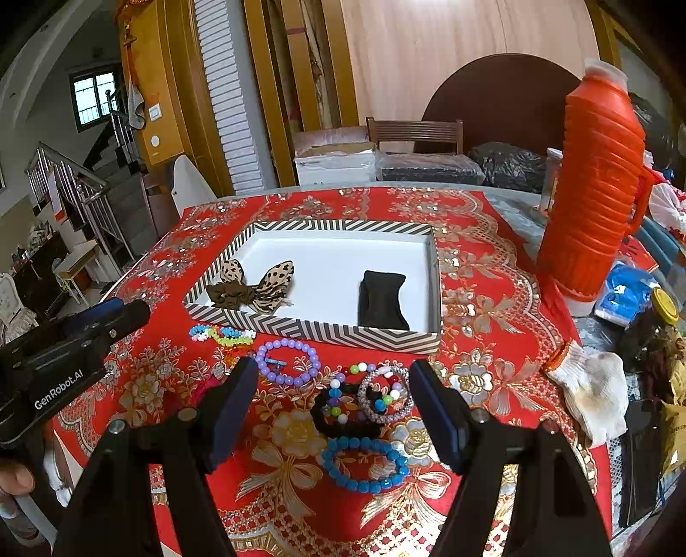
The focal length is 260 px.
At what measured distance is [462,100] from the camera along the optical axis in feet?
2.71

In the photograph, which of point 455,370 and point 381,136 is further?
point 381,136

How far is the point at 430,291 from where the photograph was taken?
32.7 cm

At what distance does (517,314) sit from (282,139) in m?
1.20

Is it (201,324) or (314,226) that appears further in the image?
(314,226)

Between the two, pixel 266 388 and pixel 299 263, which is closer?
pixel 266 388

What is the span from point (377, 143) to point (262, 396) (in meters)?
1.00

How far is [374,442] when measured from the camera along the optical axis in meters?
0.19

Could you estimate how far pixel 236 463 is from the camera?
0.634ft

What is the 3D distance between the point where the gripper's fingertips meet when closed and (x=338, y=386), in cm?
11.8

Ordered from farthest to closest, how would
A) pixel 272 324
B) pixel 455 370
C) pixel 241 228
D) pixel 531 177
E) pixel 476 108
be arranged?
pixel 476 108, pixel 531 177, pixel 241 228, pixel 272 324, pixel 455 370

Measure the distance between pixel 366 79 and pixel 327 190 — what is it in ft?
2.56

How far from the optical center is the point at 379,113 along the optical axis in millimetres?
1013

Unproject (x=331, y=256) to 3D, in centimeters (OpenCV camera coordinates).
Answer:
(0.0, -5.9, 42.0)

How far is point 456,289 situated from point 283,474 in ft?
0.99

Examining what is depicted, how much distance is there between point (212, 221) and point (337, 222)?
400mm

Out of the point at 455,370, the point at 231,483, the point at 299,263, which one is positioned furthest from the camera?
the point at 299,263

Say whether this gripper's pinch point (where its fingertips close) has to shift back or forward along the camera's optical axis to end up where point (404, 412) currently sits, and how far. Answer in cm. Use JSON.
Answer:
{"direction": "forward", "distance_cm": 7.9}

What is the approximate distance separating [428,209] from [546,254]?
11.43 inches

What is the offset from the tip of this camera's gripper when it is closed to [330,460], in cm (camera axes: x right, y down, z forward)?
(-0.2, 10.3, 5.7)

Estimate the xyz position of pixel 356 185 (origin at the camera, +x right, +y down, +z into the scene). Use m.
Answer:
(0.069, -0.296, 0.681)

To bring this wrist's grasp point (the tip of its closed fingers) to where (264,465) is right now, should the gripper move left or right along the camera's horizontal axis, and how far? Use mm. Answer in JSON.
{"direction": "left", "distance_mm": 61}

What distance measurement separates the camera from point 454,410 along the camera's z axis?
0.08 metres

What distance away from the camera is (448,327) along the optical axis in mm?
283

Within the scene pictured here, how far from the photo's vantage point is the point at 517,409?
0.19 meters

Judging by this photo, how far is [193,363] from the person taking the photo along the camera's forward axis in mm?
289

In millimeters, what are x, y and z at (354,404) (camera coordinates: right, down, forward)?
(21, 104, 230)
